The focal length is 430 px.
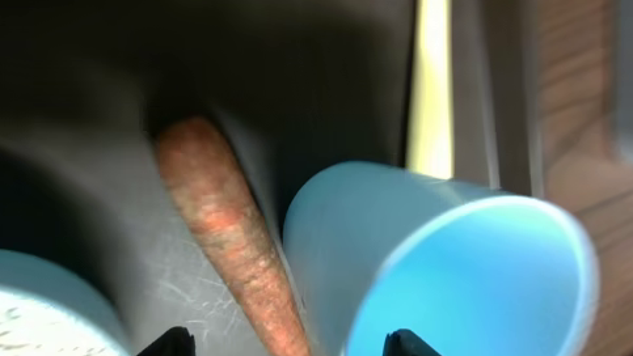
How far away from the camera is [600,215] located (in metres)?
0.244

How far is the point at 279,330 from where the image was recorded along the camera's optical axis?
16.3 centimetres

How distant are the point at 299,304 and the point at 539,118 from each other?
14.3cm

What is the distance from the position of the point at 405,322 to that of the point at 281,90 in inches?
4.03

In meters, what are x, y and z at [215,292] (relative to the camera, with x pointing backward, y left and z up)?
(-0.170, 0.042, -0.047)

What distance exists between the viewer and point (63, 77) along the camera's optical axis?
0.438 ft

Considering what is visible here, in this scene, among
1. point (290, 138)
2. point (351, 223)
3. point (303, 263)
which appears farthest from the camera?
point (290, 138)

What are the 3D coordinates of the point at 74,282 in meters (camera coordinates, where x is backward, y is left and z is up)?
(-0.141, 0.085, -0.036)

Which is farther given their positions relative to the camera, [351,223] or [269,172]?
[269,172]

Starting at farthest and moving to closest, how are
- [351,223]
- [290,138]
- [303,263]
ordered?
[290,138]
[303,263]
[351,223]

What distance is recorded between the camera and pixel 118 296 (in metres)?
0.157

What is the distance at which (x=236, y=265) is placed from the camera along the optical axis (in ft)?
0.489

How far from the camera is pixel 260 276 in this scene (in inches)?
6.06

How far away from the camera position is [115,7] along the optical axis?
0.135 meters

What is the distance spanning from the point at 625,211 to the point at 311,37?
212 millimetres

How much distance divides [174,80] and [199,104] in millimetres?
12

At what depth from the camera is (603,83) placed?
8.64 inches

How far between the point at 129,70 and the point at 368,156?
0.098 m

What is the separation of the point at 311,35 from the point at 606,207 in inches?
7.69

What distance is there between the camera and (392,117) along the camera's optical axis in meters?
0.181

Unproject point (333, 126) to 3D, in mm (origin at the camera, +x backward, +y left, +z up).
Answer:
(-172, -6, 20)

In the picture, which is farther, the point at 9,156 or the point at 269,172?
the point at 269,172
